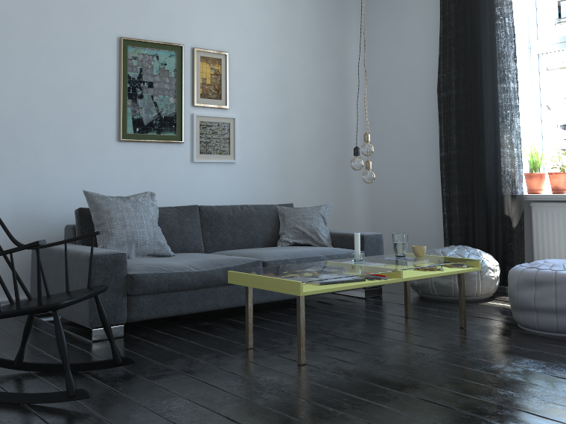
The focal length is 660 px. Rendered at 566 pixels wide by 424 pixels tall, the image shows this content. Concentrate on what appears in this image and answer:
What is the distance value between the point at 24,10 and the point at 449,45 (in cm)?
351

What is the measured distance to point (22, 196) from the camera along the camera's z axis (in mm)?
4582

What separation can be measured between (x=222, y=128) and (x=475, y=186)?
7.24 ft

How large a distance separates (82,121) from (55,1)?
2.94ft

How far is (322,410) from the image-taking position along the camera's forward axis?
256 cm

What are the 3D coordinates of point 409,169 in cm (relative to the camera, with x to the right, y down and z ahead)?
(122, -41, 630)

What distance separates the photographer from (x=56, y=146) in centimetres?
471

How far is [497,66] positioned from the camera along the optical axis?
5.34 m

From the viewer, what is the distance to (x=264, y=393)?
9.13 feet

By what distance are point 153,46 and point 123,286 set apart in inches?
86.3

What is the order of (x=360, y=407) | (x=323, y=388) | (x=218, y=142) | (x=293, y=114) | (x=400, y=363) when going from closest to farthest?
(x=360, y=407)
(x=323, y=388)
(x=400, y=363)
(x=218, y=142)
(x=293, y=114)

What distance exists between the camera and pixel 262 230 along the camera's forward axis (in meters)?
5.32

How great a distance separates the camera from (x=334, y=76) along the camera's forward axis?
6.39 meters

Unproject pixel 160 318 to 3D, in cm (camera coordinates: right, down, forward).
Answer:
(-80, 69, 441)

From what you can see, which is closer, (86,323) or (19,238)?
(86,323)

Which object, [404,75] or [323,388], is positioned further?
[404,75]

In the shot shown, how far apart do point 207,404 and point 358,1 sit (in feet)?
16.5

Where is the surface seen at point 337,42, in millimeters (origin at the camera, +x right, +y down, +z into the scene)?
(548, -1690, 6414)

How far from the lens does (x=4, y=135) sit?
14.7 feet

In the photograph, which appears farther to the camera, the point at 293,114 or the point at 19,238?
the point at 293,114

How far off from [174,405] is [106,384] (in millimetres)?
452

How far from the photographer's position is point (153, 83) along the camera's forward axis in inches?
204

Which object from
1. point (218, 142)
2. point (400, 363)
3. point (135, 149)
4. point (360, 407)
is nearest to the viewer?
point (360, 407)
